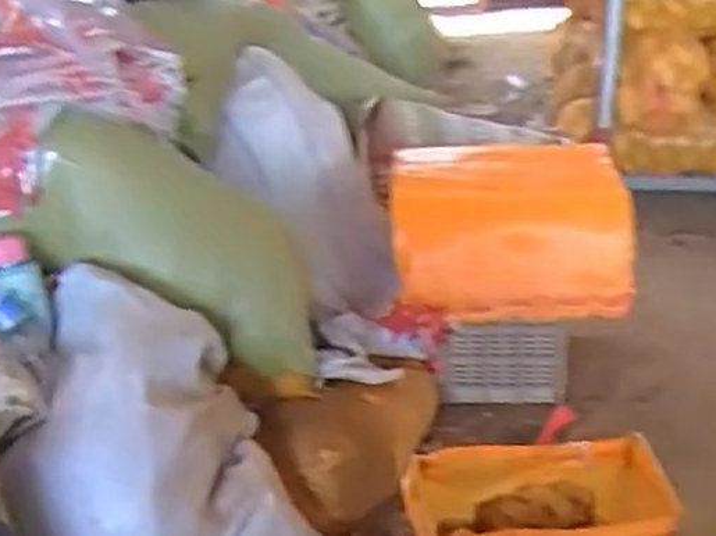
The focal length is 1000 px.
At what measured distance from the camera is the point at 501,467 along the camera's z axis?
128.3cm

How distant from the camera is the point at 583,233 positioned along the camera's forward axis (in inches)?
79.14

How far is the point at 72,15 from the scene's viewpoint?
178.7 cm

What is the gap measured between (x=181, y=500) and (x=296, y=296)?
564mm

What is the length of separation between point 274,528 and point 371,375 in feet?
1.786

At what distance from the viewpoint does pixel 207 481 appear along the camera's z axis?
164.7 centimetres

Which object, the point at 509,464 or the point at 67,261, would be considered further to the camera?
the point at 67,261

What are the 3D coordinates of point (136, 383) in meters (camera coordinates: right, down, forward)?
(-0.346, 0.182, 1.564)

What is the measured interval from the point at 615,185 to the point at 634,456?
0.889 meters

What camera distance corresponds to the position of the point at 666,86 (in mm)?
2767

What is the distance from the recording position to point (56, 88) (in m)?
1.716

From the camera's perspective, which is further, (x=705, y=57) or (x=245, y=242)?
(x=705, y=57)

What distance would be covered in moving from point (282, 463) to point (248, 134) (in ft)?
2.606

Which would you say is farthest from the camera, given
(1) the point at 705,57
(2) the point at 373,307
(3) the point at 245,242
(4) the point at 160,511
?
(1) the point at 705,57

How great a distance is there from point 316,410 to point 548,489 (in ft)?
2.815

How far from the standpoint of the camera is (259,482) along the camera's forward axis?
5.603 feet

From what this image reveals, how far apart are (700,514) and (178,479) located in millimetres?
1015

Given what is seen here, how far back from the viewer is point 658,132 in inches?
111.58

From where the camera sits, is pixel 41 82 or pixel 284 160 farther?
pixel 284 160

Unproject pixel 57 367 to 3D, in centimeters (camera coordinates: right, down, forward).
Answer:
(-48.5, 16.1, 161.4)

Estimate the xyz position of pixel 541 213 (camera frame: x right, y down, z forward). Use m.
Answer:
(0.371, -0.111, 2.027)

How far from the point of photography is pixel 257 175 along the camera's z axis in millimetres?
2256

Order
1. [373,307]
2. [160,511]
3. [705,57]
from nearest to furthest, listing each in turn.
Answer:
1. [160,511]
2. [373,307]
3. [705,57]
